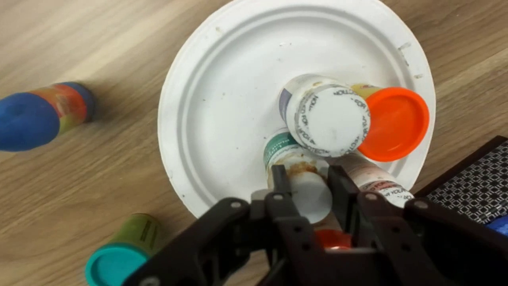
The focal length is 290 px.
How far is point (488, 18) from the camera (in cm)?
22.6
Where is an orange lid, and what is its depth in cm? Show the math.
Location: (393, 125)
Edge pixels: (389, 161), (401, 87)
Size in the image = sqrt((401 - 389)^2 + (161 - 87)^2) = 75 px
Physical size ≈ 4.9 cm
Distance from the camera = focal length * physical size / size in the image = 290 * 4.9 / 75 = 18.9 cm
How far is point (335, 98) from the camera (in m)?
0.153
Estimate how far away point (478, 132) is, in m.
0.261
